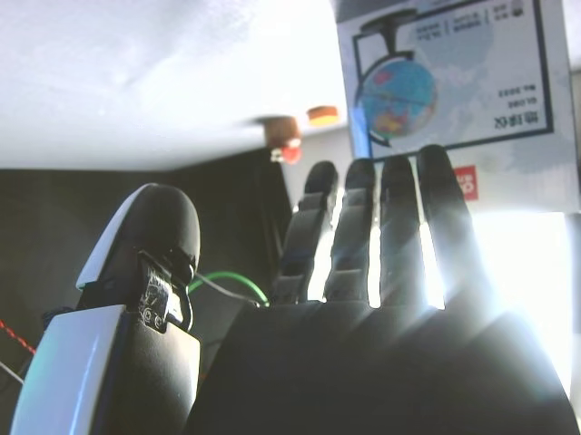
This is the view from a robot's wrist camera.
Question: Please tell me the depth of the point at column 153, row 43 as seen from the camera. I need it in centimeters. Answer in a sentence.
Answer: The point at column 153, row 43 sits 17.2 centimeters from the camera.

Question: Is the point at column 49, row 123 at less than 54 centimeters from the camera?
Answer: yes

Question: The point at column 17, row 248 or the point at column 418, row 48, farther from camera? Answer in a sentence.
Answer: Comparing how far the point at column 17, row 248 and the point at column 418, row 48 are from the camera, the farther is the point at column 17, row 248.

